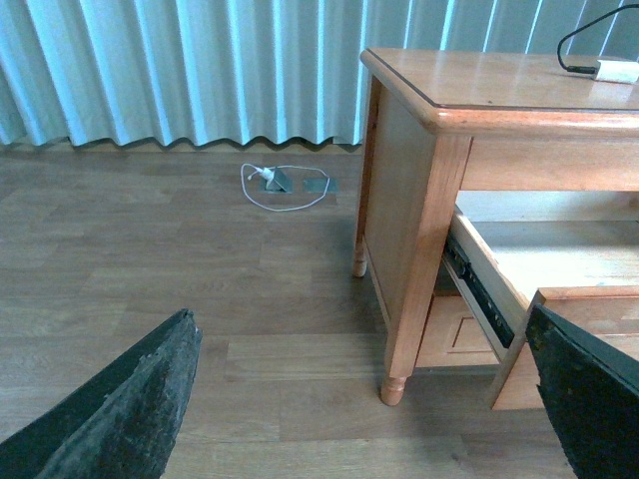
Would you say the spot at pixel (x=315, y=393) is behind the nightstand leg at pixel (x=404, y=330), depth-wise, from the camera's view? yes
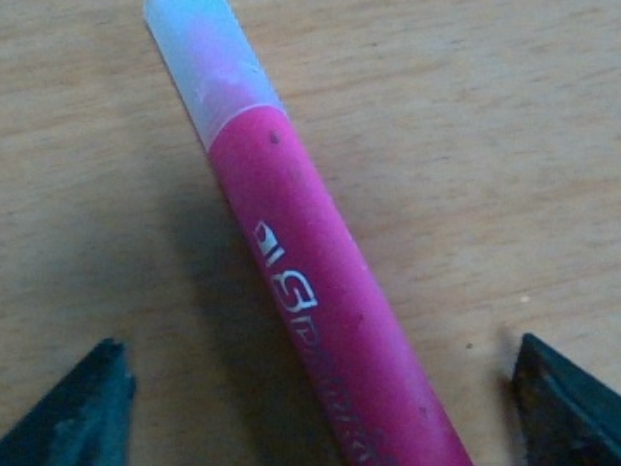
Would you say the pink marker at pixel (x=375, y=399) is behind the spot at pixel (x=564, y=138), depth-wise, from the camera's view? no
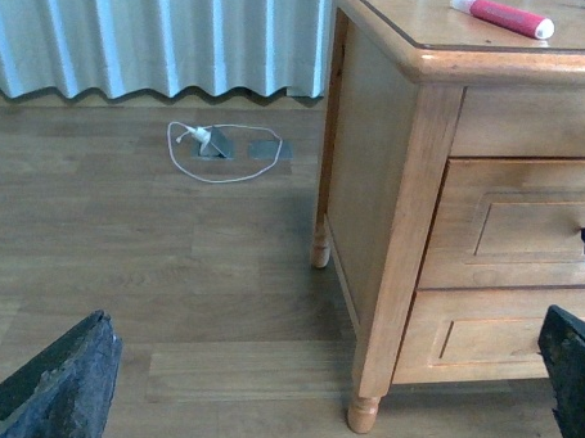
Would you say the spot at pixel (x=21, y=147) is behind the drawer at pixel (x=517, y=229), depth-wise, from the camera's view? yes
